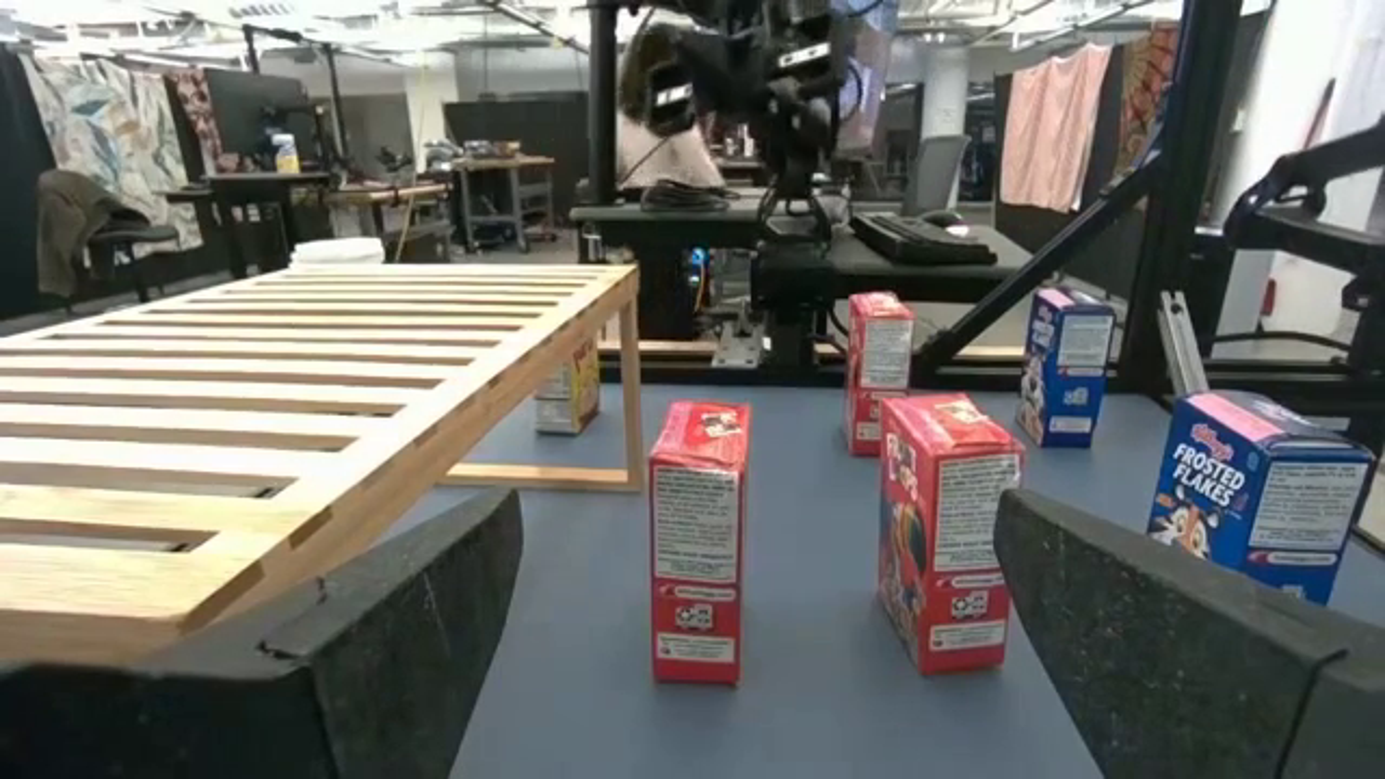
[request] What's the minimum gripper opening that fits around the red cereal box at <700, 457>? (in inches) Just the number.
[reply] 1.6
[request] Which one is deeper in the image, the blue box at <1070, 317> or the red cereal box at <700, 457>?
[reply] blue box
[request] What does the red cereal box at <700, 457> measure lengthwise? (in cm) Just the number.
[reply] 13.2
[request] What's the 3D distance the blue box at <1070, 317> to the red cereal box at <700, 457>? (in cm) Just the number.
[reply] 40.3
